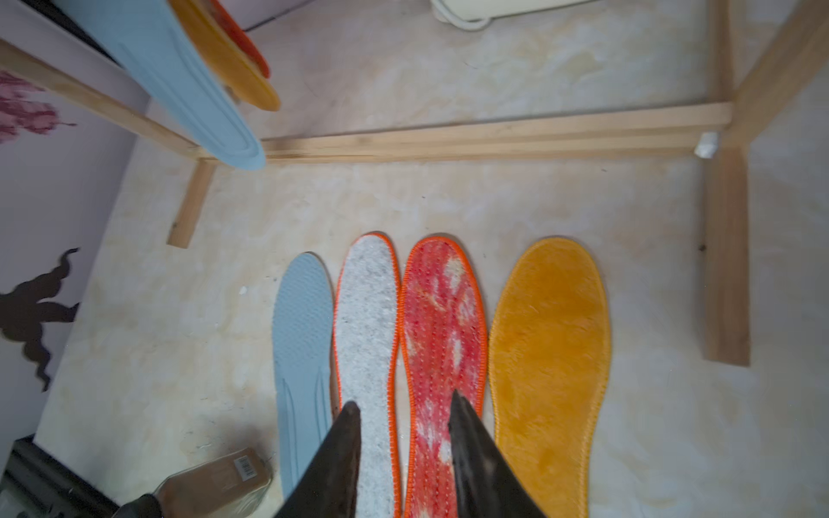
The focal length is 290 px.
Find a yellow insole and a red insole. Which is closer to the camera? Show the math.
Yellow insole: pixel (551, 324), depth ~ 21.5 cm
Red insole: pixel (441, 324), depth ~ 24.8 cm
Depths: 21.5 < 24.8
Closer to the camera: yellow insole
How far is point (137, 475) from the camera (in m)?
0.36
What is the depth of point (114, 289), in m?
0.50
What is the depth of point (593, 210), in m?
0.23
